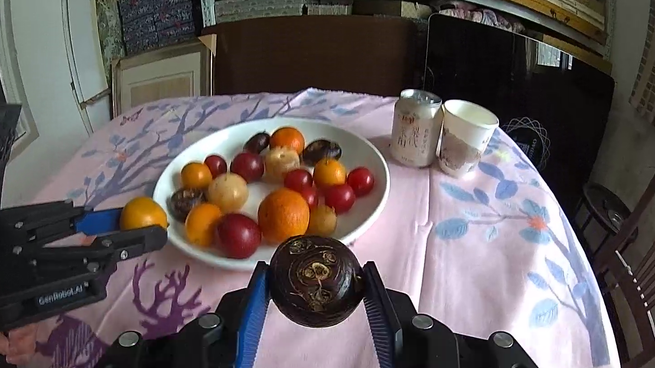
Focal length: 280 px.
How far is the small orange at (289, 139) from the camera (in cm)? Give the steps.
True size ≈ 4.2 cm
Endpoints: (271, 135), (304, 142)
Size in pixels = √((304 − 271)² + (142 − 135)²) = 34 px
Depth = focal length × true size / size in pixels = 280 × 4.2 / 34 = 34.6 cm
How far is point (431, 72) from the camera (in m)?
0.88
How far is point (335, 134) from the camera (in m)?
0.37
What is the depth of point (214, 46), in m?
1.00
